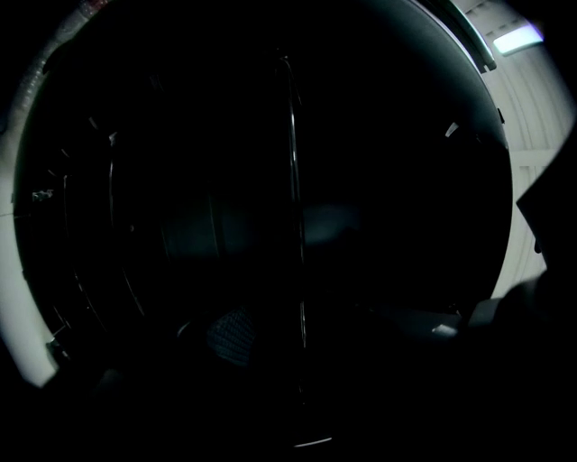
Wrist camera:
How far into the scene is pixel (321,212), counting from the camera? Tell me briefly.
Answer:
The camera is 0.326 metres from pixel (321,212).
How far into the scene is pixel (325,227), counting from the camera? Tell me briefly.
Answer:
The camera is 0.335 metres from pixel (325,227).
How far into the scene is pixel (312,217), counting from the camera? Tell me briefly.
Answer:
The camera is 0.324 metres from pixel (312,217).
